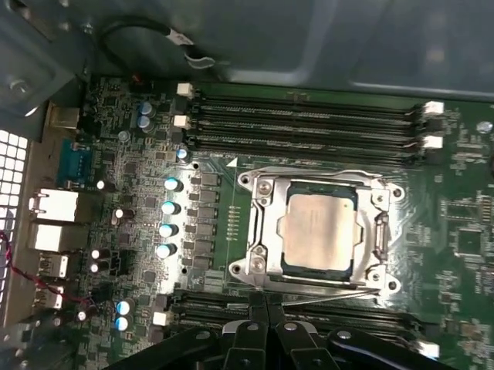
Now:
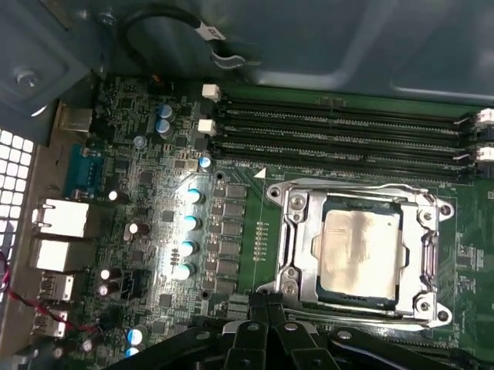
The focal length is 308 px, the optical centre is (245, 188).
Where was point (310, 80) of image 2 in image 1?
[276, 77]
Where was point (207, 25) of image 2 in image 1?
[177, 32]
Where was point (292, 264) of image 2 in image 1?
[260, 243]
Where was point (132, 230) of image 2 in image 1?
[118, 215]
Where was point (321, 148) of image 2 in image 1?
[287, 139]
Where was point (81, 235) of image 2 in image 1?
[73, 220]
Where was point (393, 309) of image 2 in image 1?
[348, 280]
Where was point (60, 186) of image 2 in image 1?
[53, 177]
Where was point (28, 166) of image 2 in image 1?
[23, 161]
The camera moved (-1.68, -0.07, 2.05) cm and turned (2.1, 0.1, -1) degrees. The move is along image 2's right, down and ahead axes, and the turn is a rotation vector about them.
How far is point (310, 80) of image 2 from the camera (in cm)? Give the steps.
Match in image 1: (276, 77)
Lens distortion: small
With the camera's turn undone = (276, 77) rotated by (-2.1, -0.1, 1) degrees = (277, 90)
Disparity in x = 277 − 310 = -33 px
Pixels from centre = 277 − 245 = 32 px
Depth = (focal length × move right − pixels from centre × move ahead) ÷ disparity = (308 × (-1.68) − 32 × 2.05) ÷ (-33) = (-517.44 − 65.6) ÷ (-33) = -583.04 ÷ (-33) = 17.7 cm
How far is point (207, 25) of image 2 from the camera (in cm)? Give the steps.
Match in image 1: (177, 32)
Lens distortion: small
With the camera's turn undone = (177, 32) rotated by (-2.1, -0.1, 1) degrees = (180, 45)
Disparity in x = 180 − 207 = -27 px
Pixels from centre = 180 − 245 = -65 px
Depth = (focal length × move right − pixels from centre × move ahead) ÷ disparity = (308 × (-1.68) − (-65) × 2.05) ÷ (-27) = (-517.44 − (-133.25)) ÷ (-27) = -384.19 ÷ (-27) = 14.2 cm
